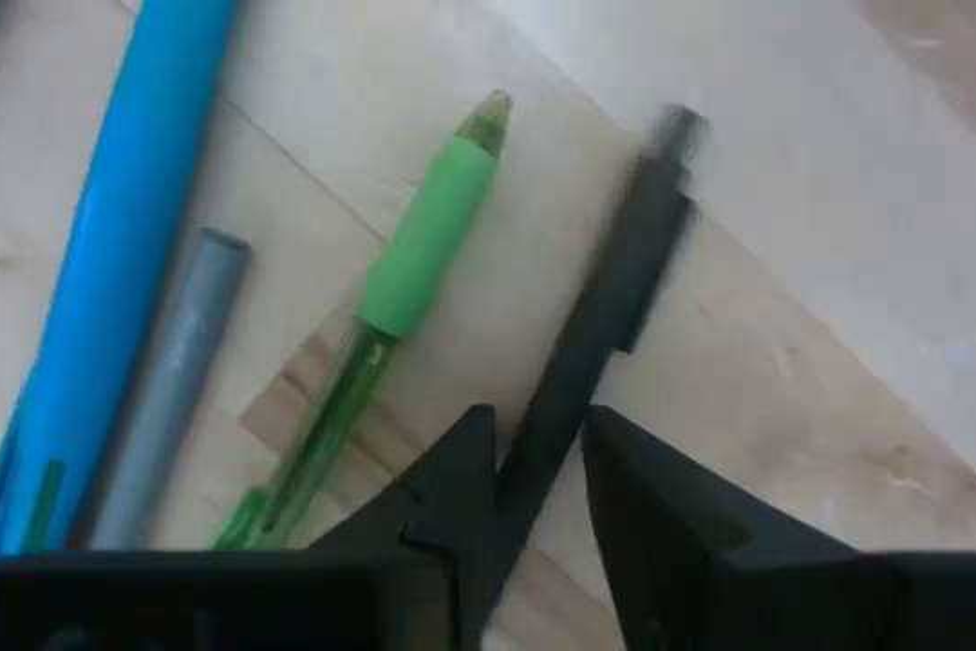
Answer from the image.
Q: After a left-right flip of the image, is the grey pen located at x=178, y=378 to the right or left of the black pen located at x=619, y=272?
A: right
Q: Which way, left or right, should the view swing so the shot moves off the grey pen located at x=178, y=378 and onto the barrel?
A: right
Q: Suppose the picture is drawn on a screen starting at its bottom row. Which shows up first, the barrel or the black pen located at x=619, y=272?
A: the barrel
